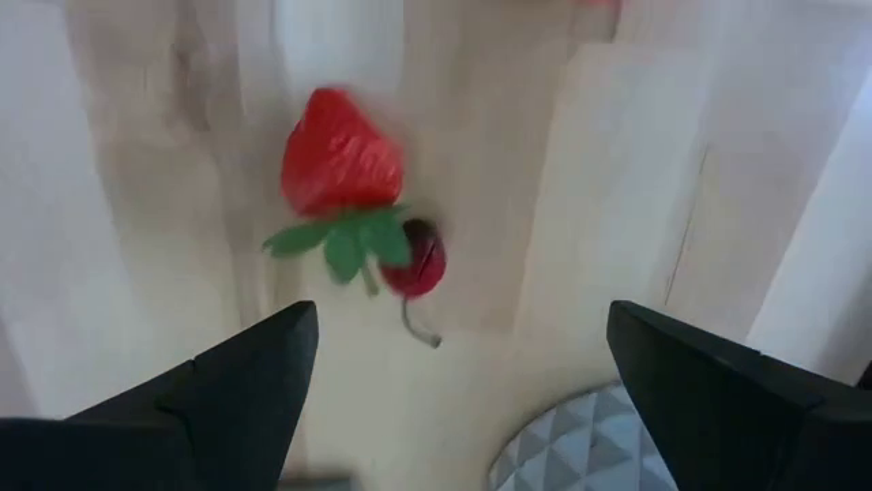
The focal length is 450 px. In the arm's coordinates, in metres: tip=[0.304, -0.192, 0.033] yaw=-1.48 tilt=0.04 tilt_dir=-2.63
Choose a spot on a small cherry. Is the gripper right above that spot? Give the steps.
Small cherry: at (413, 265)
Going straight down, the gripper lands at: (464, 252)
Error right in the image ≈ -0.016 m
Error up in the image ≈ 0.000 m
Image right, in the arm's axes = (cos(yaw), sin(yaw)) = (cos(-1.48), sin(-1.48)) = (0.091, -0.996)
Image up, in the arm's axes = (-sin(yaw), cos(yaw)) = (0.996, 0.091)
Move = error right * image right + error up * image up = -0.016 * (0.091, -0.996) + 0.000 * (0.996, 0.091) = (-0.001, 0.016) m
New position = tip + move = (0.304, -0.192) + (-0.001, 0.016) = (0.303, -0.176) m
Length of the move = sqrt((-0.001)^2 + 0.016^2) = 0.016 m
Lined up (within 0.02 m)? 0.016 < 0.02, so yes
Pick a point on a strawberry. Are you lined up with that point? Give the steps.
Strawberry: at (342, 161)
Going straight down, the gripper lands at: (464, 252)
Error right in the image ≈ -0.033 m
Error up in the image ≈ 0.035 m
Image right, in the arm's axes = (cos(yaw), sin(yaw)) = (cos(-1.48), sin(-1.48)) = (0.091, -0.996)
Image up, in the arm's axes = (-sin(yaw), cos(yaw)) = (0.996, 0.091)
Move = error right * image right + error up * image up = -0.033 * (0.091, -0.996) + 0.035 * (0.996, 0.091) = (0.032, 0.036) m
New position = tip + move = (0.304, -0.192) + (0.032, 0.036) = (0.336, -0.156) m
Length of the move = sqrt(0.032^2 + 0.036^2) = 0.048 m
Lined up (within 0.02 m)? 0.048 >= 0.02, so no
